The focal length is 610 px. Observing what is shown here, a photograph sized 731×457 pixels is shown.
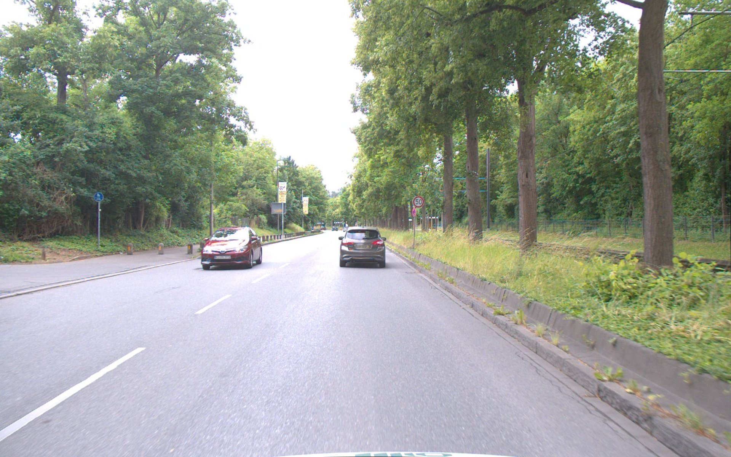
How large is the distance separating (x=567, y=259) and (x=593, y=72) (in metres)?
4.02

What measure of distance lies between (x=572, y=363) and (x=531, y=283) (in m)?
4.73

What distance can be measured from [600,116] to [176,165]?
27.7 m

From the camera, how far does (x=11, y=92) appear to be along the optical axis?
108 feet

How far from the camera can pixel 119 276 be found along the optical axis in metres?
19.8

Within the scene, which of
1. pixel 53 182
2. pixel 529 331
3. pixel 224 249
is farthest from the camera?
pixel 53 182

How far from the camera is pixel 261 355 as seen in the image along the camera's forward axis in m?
7.39

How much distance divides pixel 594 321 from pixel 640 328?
1.96ft

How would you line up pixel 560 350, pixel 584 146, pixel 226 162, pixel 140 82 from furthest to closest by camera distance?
pixel 226 162 → pixel 584 146 → pixel 140 82 → pixel 560 350

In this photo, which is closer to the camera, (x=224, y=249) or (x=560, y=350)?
(x=560, y=350)

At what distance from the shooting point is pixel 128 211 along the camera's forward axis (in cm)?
3756

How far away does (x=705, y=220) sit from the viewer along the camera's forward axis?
33.4 metres

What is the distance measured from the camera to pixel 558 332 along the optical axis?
26.8 feet

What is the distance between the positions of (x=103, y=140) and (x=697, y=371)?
3057 centimetres

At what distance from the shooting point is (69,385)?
5896 millimetres

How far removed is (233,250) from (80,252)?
31.3 feet

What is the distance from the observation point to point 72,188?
1122 inches

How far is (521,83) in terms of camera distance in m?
17.9

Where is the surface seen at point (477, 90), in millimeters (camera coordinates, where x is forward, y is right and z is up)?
(22680, 3896, 4733)

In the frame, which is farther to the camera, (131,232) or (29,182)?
(131,232)

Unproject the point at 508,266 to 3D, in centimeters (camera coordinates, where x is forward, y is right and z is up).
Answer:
(1453, 324, -94)

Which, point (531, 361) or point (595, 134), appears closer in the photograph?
point (531, 361)

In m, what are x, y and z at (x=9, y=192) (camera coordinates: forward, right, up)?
(25.87, -15.24, 1.29)
